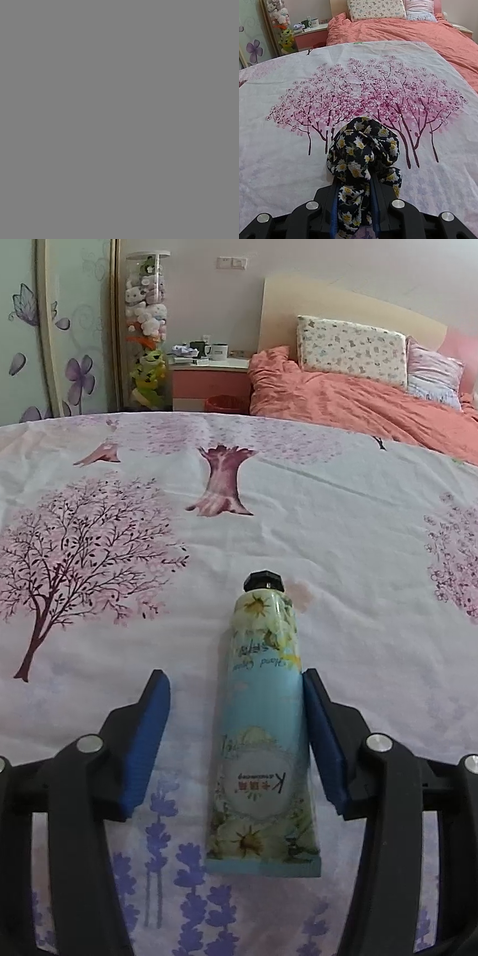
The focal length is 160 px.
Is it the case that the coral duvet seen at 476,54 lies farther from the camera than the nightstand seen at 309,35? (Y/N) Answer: N
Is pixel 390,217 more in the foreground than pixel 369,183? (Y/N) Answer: Y
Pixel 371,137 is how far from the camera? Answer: Approx. 10.8 cm
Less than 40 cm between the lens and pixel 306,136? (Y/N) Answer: Y
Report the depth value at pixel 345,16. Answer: Approx. 159.0 cm
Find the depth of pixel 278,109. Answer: Approx. 19.3 cm
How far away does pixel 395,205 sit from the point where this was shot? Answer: Approx. 6.8 cm
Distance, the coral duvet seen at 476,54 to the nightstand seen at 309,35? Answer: Approx. 163.6 cm
